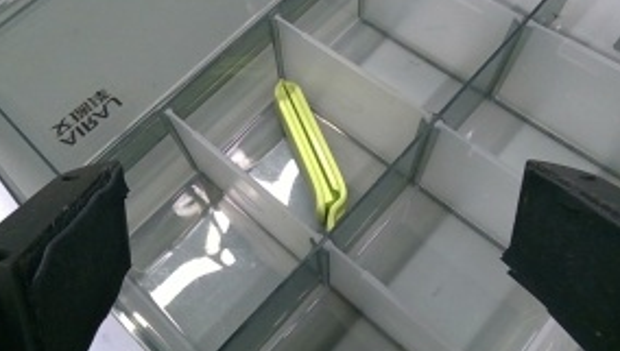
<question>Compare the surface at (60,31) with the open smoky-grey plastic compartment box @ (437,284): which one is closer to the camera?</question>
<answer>The open smoky-grey plastic compartment box @ (437,284).</answer>
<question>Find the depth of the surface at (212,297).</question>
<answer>159 mm.</answer>
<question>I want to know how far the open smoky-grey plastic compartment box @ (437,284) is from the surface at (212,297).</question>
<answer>75 mm.</answer>
